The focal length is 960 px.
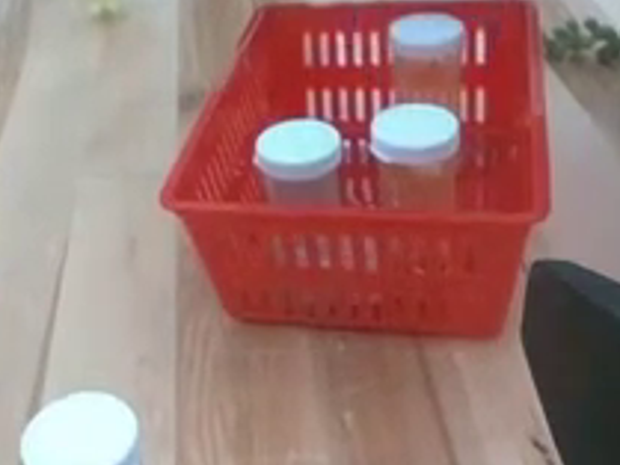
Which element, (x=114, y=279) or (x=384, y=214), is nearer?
(x=384, y=214)

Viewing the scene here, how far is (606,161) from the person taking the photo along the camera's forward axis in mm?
399

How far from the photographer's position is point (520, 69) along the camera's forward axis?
35.7 cm

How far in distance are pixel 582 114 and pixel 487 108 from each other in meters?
0.064

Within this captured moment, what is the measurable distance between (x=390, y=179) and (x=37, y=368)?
13.2cm

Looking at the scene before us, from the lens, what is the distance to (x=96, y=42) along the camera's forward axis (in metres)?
0.537

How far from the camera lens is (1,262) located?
0.369 metres

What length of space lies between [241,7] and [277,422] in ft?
1.078

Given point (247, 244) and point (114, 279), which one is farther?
point (114, 279)

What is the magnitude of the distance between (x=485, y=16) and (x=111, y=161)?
6.72 inches

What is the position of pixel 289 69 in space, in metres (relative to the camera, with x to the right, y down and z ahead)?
(-0.009, -0.068, 0.398)

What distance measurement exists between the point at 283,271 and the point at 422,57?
9.9 centimetres

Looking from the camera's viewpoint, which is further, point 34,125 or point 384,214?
point 34,125

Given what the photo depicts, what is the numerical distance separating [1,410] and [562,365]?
0.783 ft

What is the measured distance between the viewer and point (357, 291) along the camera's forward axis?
12.14 inches

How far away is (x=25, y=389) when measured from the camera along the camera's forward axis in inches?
12.23

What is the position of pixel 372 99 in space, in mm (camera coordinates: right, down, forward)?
(24, -55, 400)

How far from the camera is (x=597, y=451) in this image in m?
0.099

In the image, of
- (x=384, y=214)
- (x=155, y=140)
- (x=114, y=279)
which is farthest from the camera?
(x=155, y=140)

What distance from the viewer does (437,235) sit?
0.929 feet

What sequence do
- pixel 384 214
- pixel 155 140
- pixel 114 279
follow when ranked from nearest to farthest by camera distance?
pixel 384 214, pixel 114 279, pixel 155 140

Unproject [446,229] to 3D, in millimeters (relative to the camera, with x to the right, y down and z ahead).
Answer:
(37, -2, 280)

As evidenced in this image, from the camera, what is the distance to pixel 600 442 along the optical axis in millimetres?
98
